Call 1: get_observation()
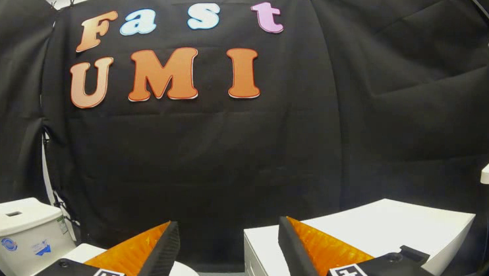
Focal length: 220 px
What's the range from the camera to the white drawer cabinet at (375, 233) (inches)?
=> 15.5
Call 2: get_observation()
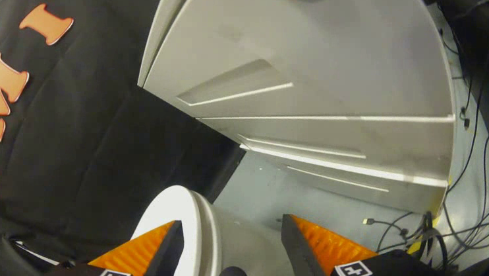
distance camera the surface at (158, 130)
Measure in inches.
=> 34.9
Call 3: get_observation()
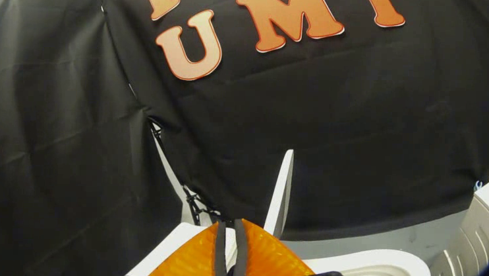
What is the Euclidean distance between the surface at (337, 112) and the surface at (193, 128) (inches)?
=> 28.3
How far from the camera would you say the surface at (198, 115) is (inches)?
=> 42.0
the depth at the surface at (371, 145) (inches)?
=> 32.1
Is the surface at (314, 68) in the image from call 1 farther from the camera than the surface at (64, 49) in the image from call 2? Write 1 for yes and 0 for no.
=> 1
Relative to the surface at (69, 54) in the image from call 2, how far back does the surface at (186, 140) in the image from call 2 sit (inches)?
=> 15.1
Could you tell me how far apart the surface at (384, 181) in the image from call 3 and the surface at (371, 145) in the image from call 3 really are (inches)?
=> 8.8
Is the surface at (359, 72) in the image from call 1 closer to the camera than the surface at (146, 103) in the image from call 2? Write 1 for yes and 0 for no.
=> 0
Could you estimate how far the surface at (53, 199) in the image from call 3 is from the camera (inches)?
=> 20.5
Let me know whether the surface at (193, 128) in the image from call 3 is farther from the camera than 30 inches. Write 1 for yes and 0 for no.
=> 1
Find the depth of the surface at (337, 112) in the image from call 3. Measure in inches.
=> 32.3
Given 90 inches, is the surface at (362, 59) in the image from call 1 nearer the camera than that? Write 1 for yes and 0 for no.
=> 1
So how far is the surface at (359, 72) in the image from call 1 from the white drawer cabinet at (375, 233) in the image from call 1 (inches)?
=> 36.7
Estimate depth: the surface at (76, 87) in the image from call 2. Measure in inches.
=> 25.5
